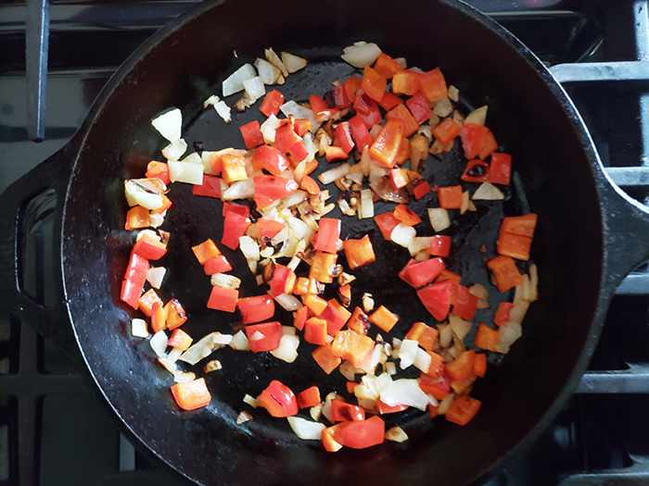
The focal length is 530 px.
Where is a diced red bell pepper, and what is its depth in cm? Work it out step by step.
Pixel: (134, 280)
Edge pixels: (129, 305), (138, 255)
Size in the image = sqrt((138 - 129)^2 + (305 - 255)^2) = 51 px
True size ≈ 2.6 cm
Depth = focal length * true size / size in the image = 530 * 2.6 / 51 = 27.0 cm
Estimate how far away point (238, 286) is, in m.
0.280
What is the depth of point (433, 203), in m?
0.281
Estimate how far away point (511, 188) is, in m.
0.284
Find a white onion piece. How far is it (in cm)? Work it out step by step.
Pixel: (404, 394)
Edge pixels: (381, 392), (427, 397)
Size in the image = sqrt((427 - 381)^2 + (397 - 392)^2) = 46 px
True size ≈ 2.4 cm
Depth = focal length * true size / size in the image = 530 * 2.4 / 46 = 27.7 cm
